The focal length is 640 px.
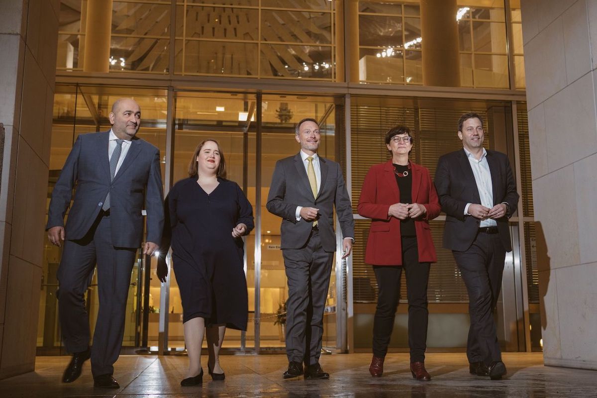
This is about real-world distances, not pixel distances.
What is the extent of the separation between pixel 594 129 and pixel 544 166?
31.9 inches

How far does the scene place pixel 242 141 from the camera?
8.59m

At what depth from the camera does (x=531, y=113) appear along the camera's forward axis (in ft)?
20.1

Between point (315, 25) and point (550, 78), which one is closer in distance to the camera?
point (550, 78)

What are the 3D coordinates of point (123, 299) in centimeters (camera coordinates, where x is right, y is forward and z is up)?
(-106, 383, -60)

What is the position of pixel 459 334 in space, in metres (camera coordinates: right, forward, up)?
(2.06, 8.11, -1.73)

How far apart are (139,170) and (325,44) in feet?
17.2

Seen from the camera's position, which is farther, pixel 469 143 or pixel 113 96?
pixel 113 96

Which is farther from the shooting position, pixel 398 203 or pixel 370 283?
pixel 370 283

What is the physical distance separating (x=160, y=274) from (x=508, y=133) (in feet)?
20.0

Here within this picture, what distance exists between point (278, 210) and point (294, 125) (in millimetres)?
4422

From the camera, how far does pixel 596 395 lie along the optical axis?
3127 millimetres

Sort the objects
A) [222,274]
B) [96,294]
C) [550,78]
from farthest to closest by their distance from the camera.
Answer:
[96,294] → [550,78] → [222,274]

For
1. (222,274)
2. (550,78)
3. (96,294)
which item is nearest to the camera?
(222,274)

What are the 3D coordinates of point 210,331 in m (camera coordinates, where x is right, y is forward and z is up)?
(-0.57, 4.10, -0.85)

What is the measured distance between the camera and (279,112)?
28.4ft

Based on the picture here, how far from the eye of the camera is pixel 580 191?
5.26 metres

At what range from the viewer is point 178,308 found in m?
7.84

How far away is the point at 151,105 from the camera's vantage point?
8.34 metres

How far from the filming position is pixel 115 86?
8.19 m

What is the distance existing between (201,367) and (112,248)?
893mm

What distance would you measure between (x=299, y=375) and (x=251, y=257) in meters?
4.18

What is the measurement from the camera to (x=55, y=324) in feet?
25.7
